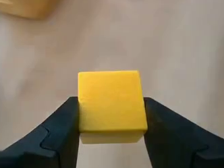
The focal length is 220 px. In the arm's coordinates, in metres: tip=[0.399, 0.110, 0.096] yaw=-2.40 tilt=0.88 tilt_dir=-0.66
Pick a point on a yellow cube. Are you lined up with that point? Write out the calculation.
Yellow cube: pixel (111, 101)
Going straight down, the gripper lands at: (110, 111)
Error right in the image: about 0.003 m
Error up in the image: about 0.000 m
Image right, in the arm's axes = (cos(yaw), sin(yaw)) = (cos(-2.40), sin(-2.40)) = (-0.737, -0.675)
Image up, in the arm's axes = (-sin(yaw), cos(yaw)) = (0.675, -0.737)
Move = error right * image right + error up * image up = 0.003 * (-0.737, -0.675) + 0.000 * (0.675, -0.737) = (-0.002, -0.002) m
Goal = tip + move = (0.399, 0.110) + (-0.002, -0.002) = (0.397, 0.108) m
Length of the move = sqrt((-0.002)^2 + (-0.002)^2) = 0.003 m
Lined up (within 0.02 m)? 0.003 < 0.02, so yes
